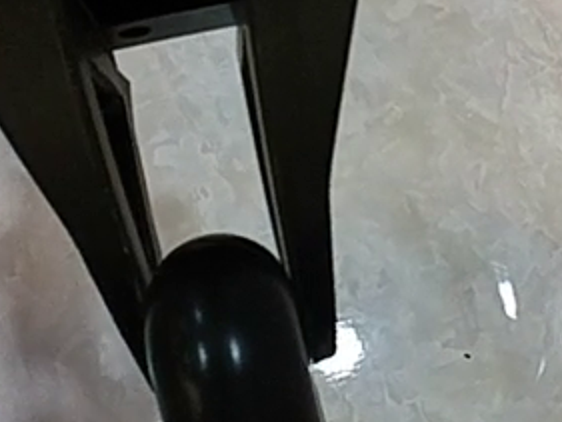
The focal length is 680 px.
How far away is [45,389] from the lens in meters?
0.358

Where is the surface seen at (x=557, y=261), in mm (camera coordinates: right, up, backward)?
(171, -34, -403)

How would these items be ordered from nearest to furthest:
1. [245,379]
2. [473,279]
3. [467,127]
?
[245,379]
[473,279]
[467,127]

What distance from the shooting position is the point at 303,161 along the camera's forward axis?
10.9 cm

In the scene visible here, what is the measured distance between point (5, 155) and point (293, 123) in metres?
0.330

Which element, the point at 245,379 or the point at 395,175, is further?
the point at 395,175

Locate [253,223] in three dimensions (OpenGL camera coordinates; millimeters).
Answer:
(-16, -7, -394)

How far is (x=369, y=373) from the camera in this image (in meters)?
0.377

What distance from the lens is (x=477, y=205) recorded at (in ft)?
1.342

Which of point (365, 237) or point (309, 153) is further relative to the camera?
point (365, 237)

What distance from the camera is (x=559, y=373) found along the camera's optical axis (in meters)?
0.384

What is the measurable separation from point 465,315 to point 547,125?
5.64 inches

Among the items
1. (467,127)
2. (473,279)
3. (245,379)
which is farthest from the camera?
(467,127)

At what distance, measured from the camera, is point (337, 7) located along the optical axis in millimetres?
101

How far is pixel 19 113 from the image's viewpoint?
0.331ft

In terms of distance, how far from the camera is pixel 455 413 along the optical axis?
37.4 centimetres

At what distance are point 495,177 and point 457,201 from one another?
31 mm

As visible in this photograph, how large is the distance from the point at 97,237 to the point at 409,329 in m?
0.301

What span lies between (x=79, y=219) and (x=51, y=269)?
287mm

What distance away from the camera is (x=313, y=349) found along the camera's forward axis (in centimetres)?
12.5

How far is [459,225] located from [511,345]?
0.080m

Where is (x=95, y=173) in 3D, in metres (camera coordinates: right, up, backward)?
(-0.029, 0.005, -0.105)
